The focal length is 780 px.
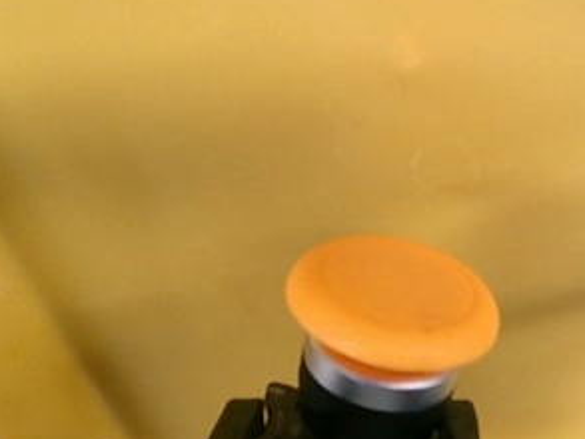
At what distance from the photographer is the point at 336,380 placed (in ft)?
0.45

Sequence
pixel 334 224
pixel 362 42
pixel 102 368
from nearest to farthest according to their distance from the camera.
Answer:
pixel 362 42 < pixel 334 224 < pixel 102 368

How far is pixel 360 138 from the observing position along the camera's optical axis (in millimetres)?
180

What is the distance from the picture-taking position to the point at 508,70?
16.9cm

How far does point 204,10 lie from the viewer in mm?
169

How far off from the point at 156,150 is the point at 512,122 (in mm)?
83

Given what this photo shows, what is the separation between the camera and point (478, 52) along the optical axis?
16.8 centimetres

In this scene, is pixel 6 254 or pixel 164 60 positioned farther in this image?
pixel 6 254

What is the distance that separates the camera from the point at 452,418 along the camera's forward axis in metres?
0.15

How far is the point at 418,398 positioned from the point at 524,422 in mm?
92

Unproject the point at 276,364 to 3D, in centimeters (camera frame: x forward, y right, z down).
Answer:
(21.0, -0.4, 3.8)

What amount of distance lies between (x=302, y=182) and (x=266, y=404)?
0.177 feet

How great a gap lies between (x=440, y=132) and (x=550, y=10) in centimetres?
3.7

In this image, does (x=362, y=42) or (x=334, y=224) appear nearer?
(x=362, y=42)

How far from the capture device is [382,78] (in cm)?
17.3

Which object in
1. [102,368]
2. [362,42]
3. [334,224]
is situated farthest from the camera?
[102,368]

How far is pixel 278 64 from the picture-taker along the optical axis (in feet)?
0.57

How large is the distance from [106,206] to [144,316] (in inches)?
1.25

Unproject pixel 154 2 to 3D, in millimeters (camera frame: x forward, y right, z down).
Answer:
(170, -29, -47)

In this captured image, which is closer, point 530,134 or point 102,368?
point 530,134

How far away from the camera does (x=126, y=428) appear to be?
220mm

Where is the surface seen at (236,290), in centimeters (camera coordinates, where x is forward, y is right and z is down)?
(20.1, -1.4, 1.8)

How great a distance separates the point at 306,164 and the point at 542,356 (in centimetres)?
8.3
